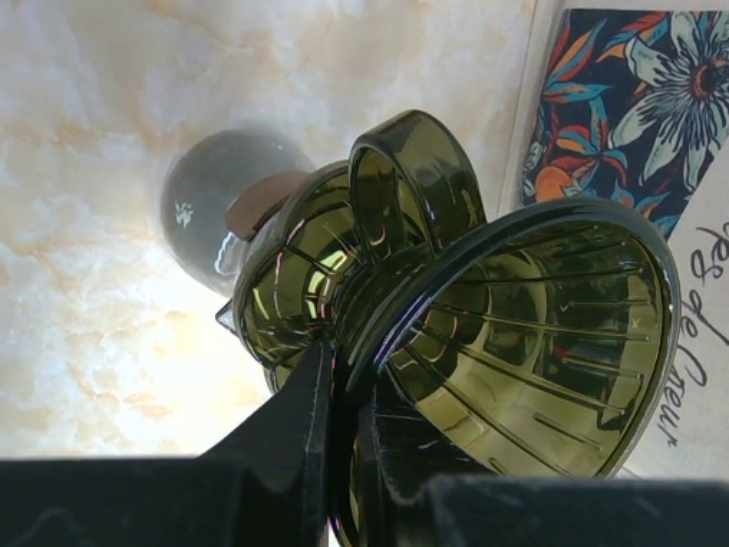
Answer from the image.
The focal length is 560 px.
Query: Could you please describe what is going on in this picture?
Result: A dark gripper is holding a translucent olive-green cone with a ribbed inside and a looped handle. Below it are another green glass-like vessel and a round grey object with a brown part beside it, on a cream, marble-patterned surface. On the right is a pale item with cursive writing and a dark floral print.
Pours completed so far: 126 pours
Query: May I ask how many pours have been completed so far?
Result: So far, 126 pours have been completed.
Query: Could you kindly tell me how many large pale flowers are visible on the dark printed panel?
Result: One
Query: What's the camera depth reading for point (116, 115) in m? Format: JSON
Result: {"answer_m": 0.264}
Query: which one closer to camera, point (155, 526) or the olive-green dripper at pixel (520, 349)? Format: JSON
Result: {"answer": "point (155, 526)"}
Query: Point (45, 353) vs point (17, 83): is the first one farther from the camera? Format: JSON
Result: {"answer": true}
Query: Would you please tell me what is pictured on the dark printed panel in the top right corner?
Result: Flowers and leaves
